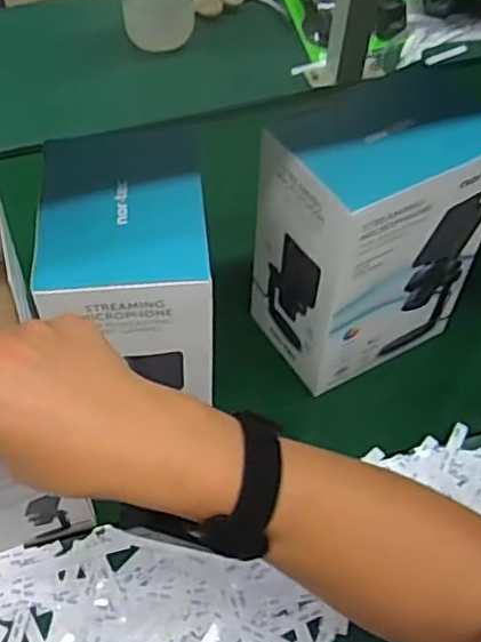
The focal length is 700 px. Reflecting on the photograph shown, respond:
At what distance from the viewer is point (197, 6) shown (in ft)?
3.335

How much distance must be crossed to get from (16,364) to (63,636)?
0.965ft

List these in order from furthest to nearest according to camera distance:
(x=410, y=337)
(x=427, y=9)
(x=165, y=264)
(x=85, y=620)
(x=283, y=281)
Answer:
1. (x=427, y=9)
2. (x=410, y=337)
3. (x=283, y=281)
4. (x=85, y=620)
5. (x=165, y=264)

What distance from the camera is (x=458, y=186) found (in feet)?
1.718

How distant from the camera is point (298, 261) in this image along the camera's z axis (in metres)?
0.577

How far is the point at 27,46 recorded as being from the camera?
3.299ft

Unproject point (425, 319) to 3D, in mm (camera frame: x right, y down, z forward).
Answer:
(169, 0, 674)

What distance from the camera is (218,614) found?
20.83 inches

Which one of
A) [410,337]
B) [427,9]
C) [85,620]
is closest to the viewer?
[85,620]

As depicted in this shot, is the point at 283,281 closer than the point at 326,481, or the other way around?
the point at 326,481

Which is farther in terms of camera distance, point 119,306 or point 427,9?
point 427,9

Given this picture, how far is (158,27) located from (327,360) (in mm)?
565

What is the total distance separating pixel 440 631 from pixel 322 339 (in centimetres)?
27.4

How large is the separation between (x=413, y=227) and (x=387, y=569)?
0.264 metres

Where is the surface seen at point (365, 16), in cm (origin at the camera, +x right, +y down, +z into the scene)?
(14.4, -36.2, 87.7)

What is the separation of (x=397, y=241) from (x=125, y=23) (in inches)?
25.27

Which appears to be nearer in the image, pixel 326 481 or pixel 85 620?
pixel 326 481

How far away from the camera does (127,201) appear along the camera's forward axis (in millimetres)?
481

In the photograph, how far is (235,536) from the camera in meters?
0.349

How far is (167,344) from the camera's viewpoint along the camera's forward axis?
488 millimetres

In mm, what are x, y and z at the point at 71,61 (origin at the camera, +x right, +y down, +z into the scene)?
(-239, -363, 978)

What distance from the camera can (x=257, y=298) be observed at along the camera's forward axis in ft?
2.249

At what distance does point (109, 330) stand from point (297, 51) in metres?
0.684
